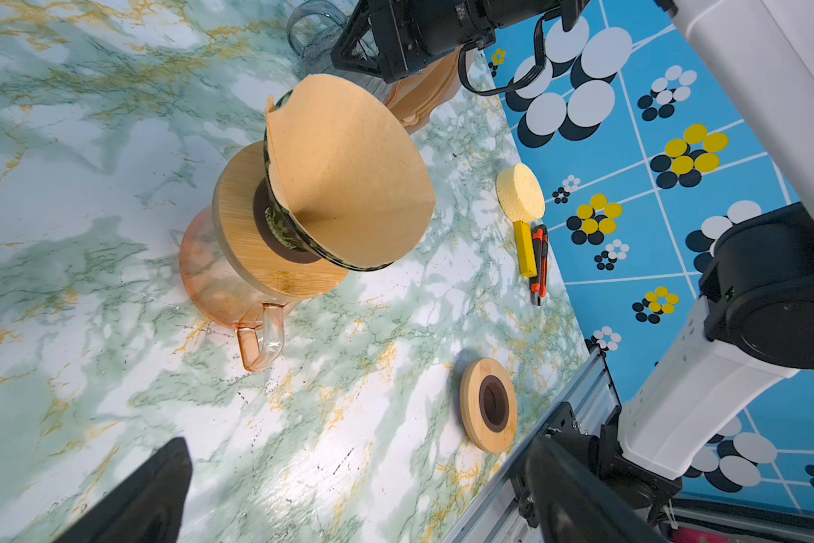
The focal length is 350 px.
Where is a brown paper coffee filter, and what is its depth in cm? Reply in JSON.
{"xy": [348, 176], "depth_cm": 21.6}
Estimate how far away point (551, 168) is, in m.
0.731
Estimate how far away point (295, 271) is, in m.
0.211
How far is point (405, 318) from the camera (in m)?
0.399
